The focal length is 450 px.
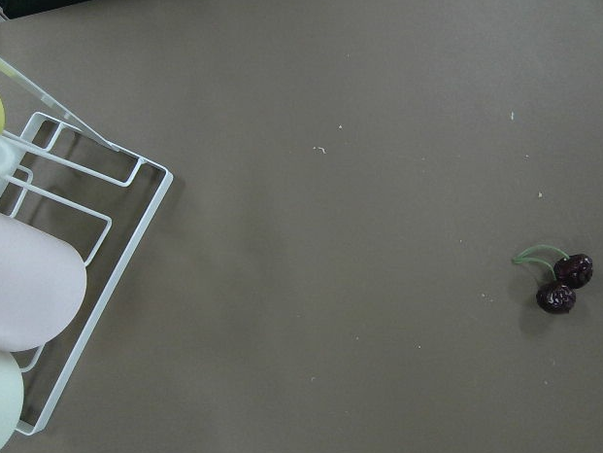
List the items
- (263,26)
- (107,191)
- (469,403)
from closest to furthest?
1. (469,403)
2. (107,191)
3. (263,26)

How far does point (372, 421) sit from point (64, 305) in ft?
0.755

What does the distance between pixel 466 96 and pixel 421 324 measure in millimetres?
197

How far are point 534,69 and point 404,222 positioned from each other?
0.179 metres

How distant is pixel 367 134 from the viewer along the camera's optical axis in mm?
385

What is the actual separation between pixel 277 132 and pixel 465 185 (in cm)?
16.4

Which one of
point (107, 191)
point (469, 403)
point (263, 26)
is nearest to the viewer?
point (469, 403)

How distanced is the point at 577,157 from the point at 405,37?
7.04 inches

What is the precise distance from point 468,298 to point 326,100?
20.3 centimetres

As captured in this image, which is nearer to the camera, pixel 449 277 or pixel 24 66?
pixel 449 277

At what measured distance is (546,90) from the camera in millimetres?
387

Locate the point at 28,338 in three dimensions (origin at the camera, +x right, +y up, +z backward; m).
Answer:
(-0.158, -0.065, -0.262)

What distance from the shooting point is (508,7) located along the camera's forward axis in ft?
1.322

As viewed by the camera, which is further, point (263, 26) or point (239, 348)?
point (263, 26)

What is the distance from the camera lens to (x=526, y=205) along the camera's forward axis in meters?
0.368

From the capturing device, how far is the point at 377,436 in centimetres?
33.9

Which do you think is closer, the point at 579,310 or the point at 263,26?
the point at 579,310

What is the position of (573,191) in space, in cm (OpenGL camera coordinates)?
(22.4, 2.8, -36.9)

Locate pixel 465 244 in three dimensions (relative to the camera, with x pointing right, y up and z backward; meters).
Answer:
(0.133, -0.015, -0.364)

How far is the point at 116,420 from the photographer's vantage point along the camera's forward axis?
13.68 inches

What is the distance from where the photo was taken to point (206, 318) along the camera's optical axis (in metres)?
0.360

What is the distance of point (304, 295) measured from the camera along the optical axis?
36.1 centimetres

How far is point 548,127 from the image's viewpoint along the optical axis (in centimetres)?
38.0
